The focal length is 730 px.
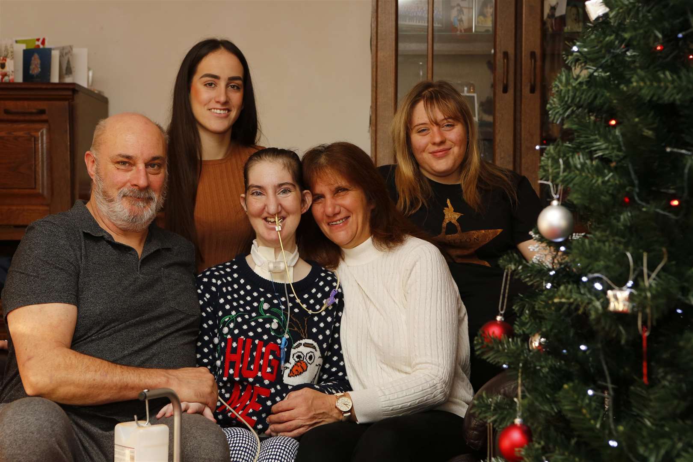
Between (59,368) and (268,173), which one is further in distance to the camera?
(268,173)

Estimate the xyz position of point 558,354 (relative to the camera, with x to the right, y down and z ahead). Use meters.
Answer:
(0.36, 0.21, 1.24)

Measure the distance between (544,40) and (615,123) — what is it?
7.00 ft

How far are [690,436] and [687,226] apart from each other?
307mm

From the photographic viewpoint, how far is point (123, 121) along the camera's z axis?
1875 mm

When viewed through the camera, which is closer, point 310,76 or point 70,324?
point 70,324

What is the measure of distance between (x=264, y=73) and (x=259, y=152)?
154cm

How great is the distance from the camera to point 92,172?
1888mm

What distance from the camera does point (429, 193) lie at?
2.26m

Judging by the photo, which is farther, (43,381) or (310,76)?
(310,76)

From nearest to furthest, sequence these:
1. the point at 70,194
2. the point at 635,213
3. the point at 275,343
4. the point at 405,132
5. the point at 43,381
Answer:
the point at 635,213
the point at 43,381
the point at 275,343
the point at 405,132
the point at 70,194

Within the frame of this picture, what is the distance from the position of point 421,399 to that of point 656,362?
0.72 m

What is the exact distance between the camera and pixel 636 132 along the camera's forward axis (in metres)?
1.08

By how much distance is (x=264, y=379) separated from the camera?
1.84m

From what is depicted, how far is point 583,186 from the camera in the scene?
3.71 feet

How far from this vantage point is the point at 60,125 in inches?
118

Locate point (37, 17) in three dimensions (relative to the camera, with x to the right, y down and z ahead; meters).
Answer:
(-1.47, -1.01, 3.45)

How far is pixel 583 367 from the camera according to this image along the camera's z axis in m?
1.20

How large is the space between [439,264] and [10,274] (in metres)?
1.04

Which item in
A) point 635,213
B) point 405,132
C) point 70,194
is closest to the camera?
point 635,213

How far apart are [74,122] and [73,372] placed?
1.70 metres

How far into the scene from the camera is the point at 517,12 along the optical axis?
316 centimetres

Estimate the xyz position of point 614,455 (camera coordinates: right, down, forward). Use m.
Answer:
(0.40, 0.33, 1.07)
